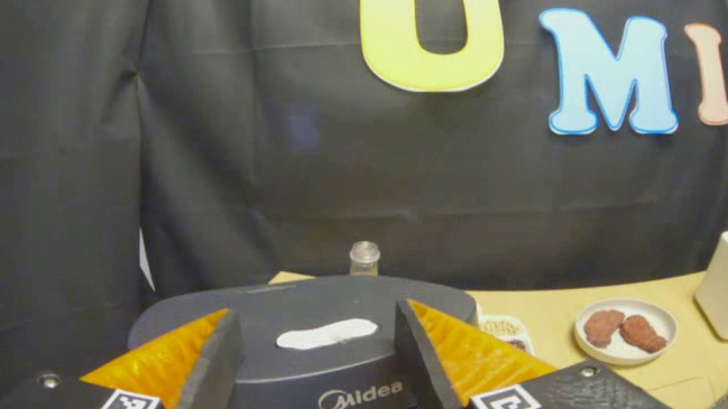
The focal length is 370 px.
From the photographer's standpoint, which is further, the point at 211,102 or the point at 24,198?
the point at 211,102

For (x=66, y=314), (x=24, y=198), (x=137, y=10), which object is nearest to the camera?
(x=24, y=198)

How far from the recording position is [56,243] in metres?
0.579

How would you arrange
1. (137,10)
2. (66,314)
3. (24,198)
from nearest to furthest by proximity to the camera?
(24,198) → (66,314) → (137,10)

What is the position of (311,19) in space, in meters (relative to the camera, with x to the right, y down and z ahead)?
(-0.108, -0.458, 0.680)

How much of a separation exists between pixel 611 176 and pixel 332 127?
26.02 inches

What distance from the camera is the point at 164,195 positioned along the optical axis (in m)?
0.804

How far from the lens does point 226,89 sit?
73.1cm

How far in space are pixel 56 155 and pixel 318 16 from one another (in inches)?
27.33

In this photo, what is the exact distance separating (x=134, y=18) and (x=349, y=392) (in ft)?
3.396

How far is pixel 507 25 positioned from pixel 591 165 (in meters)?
0.399

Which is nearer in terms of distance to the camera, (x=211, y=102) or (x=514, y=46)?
(x=514, y=46)

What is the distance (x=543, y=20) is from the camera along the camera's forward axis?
2.070 ft

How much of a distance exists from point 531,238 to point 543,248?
4.6 centimetres

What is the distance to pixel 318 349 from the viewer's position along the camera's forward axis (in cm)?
15.5

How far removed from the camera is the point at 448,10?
2.136 feet

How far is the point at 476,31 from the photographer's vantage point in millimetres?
643

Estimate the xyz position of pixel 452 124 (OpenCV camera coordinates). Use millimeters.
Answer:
(186, -180, 705)

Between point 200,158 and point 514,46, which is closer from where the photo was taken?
point 514,46

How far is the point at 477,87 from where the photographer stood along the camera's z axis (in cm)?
68.3

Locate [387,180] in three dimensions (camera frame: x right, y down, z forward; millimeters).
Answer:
(49, -55, 743)

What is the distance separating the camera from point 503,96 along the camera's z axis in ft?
2.236

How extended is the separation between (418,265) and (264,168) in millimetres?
420
